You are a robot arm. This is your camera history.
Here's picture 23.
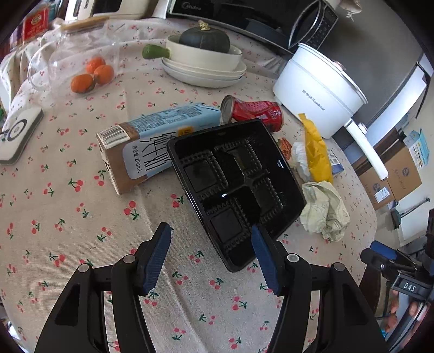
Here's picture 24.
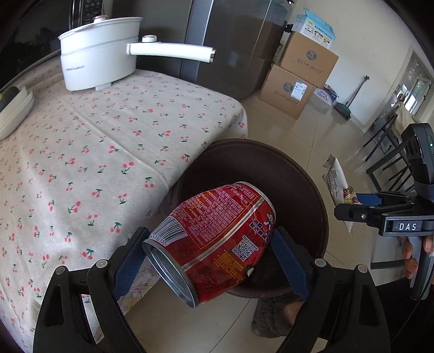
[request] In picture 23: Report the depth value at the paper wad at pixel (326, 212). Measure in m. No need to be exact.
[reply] 0.15 m
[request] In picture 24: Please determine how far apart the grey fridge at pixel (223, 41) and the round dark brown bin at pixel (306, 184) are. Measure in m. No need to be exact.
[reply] 0.52 m
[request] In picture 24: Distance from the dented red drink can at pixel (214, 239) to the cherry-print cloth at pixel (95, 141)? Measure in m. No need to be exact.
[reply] 0.21 m
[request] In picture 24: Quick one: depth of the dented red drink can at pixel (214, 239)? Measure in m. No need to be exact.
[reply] 0.09 m
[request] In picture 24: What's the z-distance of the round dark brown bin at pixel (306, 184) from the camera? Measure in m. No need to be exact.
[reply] 0.28 m
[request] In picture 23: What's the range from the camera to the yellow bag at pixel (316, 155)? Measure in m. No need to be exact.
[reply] 0.18 m
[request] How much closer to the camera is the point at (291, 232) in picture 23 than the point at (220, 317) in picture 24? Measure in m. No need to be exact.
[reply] 0.17 m
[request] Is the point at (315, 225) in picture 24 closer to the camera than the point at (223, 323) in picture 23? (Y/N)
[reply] N
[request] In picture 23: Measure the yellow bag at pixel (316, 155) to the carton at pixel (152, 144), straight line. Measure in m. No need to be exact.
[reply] 0.19 m
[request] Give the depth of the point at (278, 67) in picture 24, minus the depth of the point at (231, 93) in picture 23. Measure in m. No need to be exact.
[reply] 0.56 m
